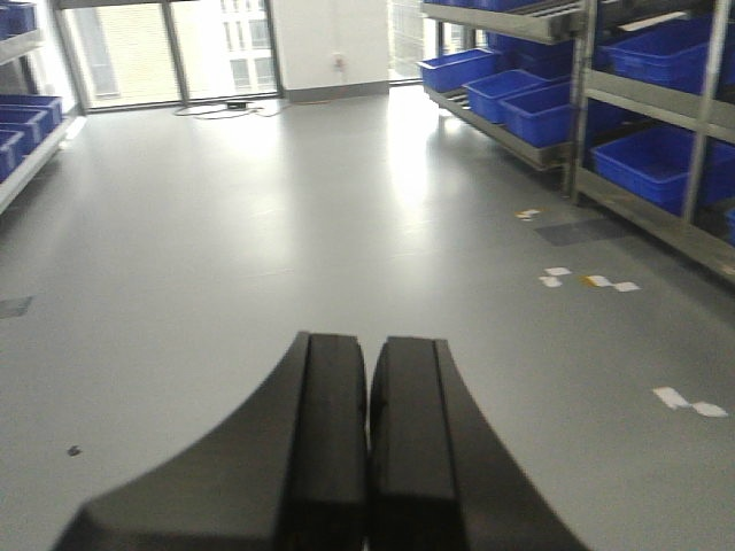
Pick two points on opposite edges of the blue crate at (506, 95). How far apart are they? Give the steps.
Physical size: about 38.4 cm
Endpoints: (470, 107), (547, 82)
Size in the image = sqrt((547 - 470)^2 + (107 - 82)^2) = 81 px
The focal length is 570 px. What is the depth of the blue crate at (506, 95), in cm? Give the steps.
Distance from the camera = focal length * physical size / size in the image = 570 * 38.4 / 81 = 270.2 cm
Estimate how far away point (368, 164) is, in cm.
300.0
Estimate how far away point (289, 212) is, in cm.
253.1
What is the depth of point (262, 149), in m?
3.311
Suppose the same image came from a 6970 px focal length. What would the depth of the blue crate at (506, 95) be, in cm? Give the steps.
Distance from the camera = focal length * physical size / size in the image = 6970 * 38.4 / 81 = 3304.3 cm
